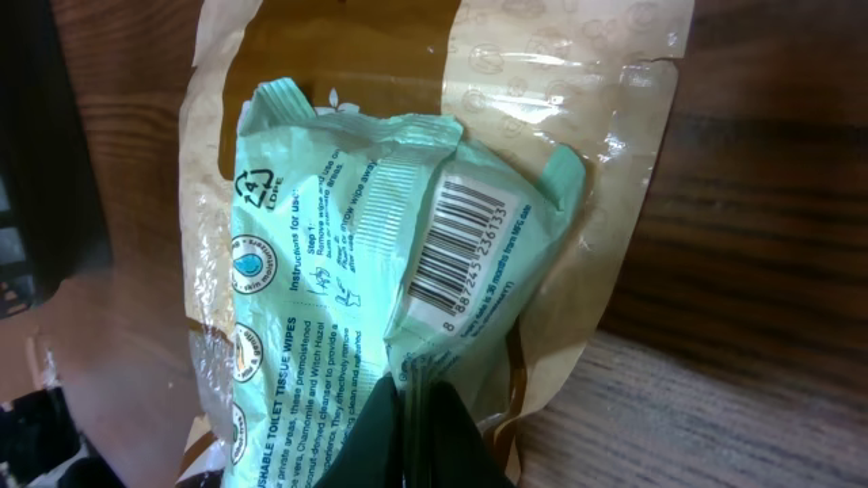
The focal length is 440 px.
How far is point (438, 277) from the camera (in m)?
0.085
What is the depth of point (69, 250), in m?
0.290
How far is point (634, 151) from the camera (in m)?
0.088
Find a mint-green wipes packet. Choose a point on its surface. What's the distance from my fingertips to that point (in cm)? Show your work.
Where the fingertips would meet: at (429, 403), depth ≈ 9.5 cm
Mint-green wipes packet: at (396, 232), depth ≈ 8.5 cm
Ahead = object depth - fingertip depth = 8.5 - 9.5 = -1.0 cm
Right of the fingertips ≈ -0.6 cm
Down from the fingertips ≈ -3.7 cm
Total distance = √(ahead² + right² + down²) = √((-1.0)² + (-0.6)² + (-3.7)²) = 3.9 cm
